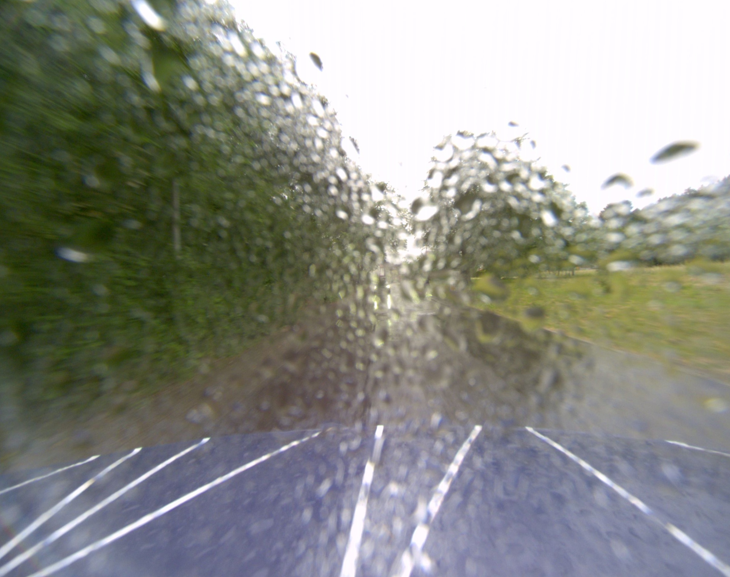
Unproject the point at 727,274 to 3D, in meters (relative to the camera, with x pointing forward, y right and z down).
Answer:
(14.10, 18.98, -0.71)

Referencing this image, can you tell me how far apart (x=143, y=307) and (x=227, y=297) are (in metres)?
1.79

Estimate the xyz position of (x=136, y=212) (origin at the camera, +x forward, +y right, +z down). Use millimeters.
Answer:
(4128, -3116, -1040)

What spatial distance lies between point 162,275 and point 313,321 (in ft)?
21.1

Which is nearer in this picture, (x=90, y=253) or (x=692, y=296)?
(x=90, y=253)

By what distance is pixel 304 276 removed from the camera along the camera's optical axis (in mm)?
12318

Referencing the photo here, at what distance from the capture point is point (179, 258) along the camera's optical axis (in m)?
4.80

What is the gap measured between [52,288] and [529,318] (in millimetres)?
11346

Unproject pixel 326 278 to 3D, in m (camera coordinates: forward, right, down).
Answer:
(17.20, -2.24, -0.59)

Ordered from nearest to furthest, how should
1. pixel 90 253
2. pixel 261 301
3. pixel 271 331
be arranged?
pixel 90 253 < pixel 261 301 < pixel 271 331

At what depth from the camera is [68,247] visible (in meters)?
2.92

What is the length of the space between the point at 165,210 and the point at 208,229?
1177 mm

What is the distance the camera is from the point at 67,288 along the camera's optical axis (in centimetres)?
306

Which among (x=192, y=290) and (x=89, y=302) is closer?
(x=89, y=302)

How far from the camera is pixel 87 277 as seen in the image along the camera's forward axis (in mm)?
2797

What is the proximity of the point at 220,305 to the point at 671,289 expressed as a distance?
1449 cm

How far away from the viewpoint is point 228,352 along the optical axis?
19.0 ft

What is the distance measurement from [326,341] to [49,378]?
18.2 ft

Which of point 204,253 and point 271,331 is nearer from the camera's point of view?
point 204,253

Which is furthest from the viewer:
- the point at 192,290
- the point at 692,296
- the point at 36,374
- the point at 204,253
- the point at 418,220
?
the point at 418,220

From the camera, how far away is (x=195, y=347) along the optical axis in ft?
16.7

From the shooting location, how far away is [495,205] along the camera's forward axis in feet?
67.1

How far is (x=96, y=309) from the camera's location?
3.44m
